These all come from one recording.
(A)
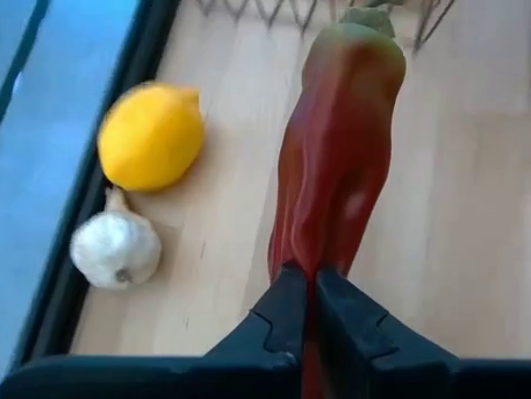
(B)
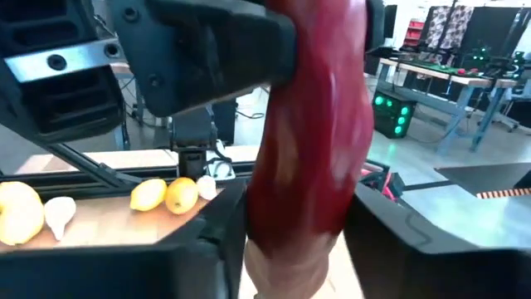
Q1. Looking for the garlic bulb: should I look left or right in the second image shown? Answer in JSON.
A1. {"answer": "left"}

